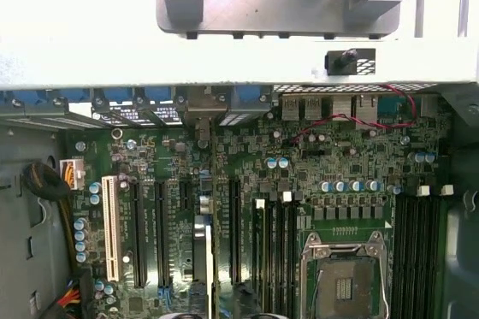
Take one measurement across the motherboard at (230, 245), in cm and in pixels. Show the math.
True size ≈ 30.9 cm
Edges: (92, 270), (446, 208)
Apparent size = √((446 - 92)² + (270 - 208)²) = 359 px
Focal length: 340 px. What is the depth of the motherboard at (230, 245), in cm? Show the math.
Depth = focal length · true size / apparent size = 340 · 30.9 / 359 = 29.3 cm
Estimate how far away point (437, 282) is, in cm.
29.6
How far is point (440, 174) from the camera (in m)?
0.285
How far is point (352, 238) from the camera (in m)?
0.290
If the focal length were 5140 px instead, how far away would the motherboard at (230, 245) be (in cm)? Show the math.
Depth = focal length · true size / apparent size = 5140 · 30.9 / 359 = 442.4 cm
